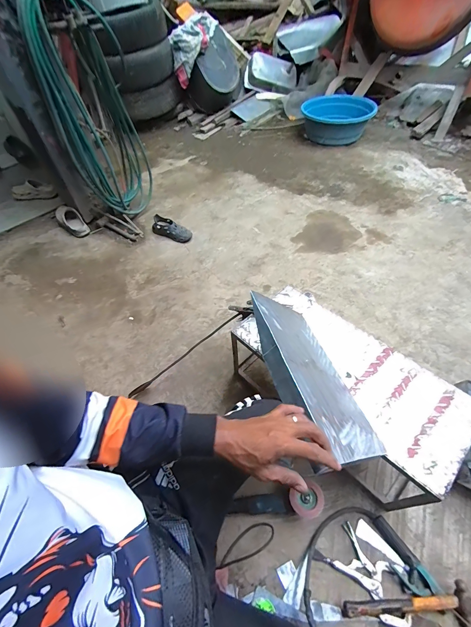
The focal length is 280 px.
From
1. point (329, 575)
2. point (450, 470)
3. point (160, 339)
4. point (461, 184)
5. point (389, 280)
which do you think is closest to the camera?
point (450, 470)

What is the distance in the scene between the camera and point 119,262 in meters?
1.641

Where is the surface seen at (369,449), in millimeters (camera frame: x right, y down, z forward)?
(284, 291, 597)

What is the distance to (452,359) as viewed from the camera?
1.210 meters

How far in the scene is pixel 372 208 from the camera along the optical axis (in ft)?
6.399

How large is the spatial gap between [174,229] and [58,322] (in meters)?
0.852

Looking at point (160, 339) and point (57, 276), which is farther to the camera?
point (57, 276)

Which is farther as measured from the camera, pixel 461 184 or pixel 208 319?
pixel 461 184

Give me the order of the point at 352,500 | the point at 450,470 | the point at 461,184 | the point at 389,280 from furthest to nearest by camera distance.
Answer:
the point at 461,184, the point at 389,280, the point at 352,500, the point at 450,470

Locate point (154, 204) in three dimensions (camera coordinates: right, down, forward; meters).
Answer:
(-0.595, -0.792, 2.039)

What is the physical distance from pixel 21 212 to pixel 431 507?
2525 millimetres

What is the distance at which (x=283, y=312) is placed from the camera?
84.2 cm

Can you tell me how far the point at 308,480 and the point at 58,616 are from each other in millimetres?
786

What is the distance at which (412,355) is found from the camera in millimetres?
1240

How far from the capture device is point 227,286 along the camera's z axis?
1522mm

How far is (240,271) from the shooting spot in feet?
5.217

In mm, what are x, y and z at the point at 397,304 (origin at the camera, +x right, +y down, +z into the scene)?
(792, -43, 1389)

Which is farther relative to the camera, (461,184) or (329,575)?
(461,184)

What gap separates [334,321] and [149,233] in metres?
1.372

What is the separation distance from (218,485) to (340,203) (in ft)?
6.526

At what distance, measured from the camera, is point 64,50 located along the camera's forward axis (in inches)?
60.15

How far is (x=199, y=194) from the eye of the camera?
88.51 inches

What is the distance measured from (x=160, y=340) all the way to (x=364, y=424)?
94.0cm
